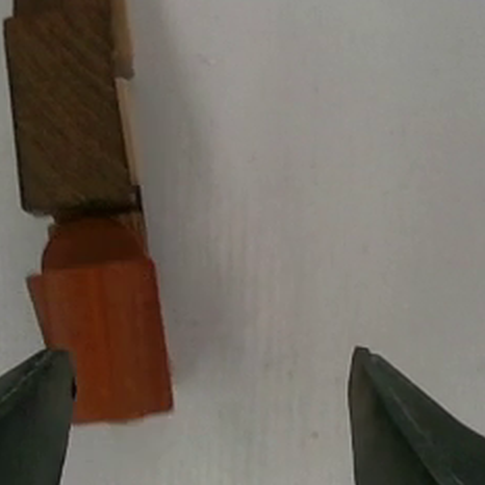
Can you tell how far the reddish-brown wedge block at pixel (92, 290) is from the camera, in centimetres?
Around 21.3 cm.
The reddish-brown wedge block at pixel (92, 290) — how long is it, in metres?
My estimate is 0.056 m.
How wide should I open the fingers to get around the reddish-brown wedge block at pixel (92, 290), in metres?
It measures about 0.031 m.
